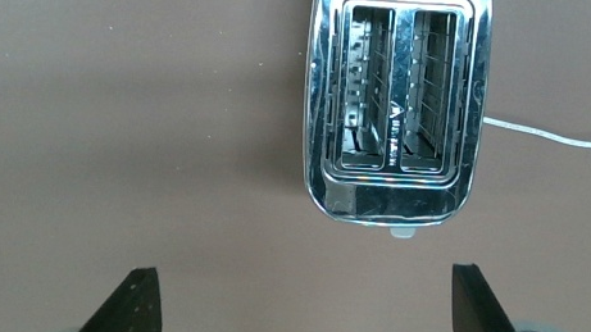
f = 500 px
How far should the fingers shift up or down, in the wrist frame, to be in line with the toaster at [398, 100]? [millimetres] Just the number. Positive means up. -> 23
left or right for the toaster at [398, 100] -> right
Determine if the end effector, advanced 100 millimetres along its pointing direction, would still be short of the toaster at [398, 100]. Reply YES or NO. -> YES
